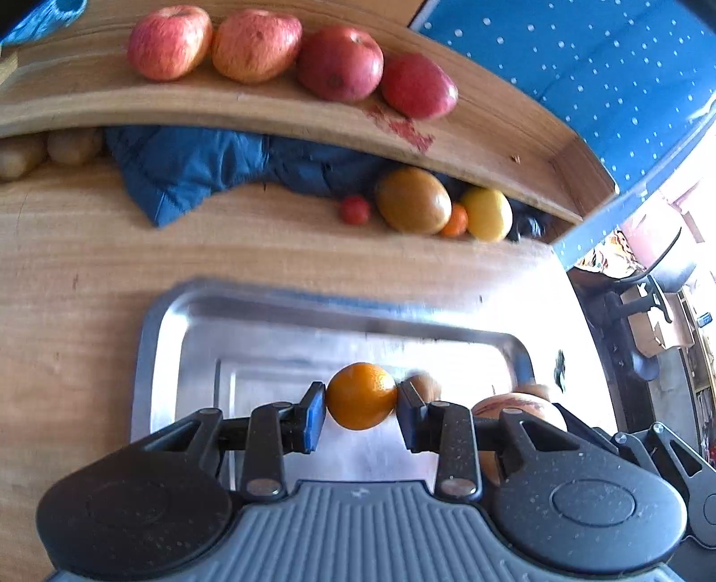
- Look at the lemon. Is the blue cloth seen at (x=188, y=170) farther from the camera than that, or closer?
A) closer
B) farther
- A
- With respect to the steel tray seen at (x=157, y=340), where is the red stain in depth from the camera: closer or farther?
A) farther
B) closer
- A
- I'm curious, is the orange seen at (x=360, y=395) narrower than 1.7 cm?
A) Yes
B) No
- B
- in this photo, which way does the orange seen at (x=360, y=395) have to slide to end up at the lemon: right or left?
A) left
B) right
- B
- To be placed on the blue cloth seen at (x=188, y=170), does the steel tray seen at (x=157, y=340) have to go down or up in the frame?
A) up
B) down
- A
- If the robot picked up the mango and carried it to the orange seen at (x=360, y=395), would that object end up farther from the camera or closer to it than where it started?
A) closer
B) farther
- A
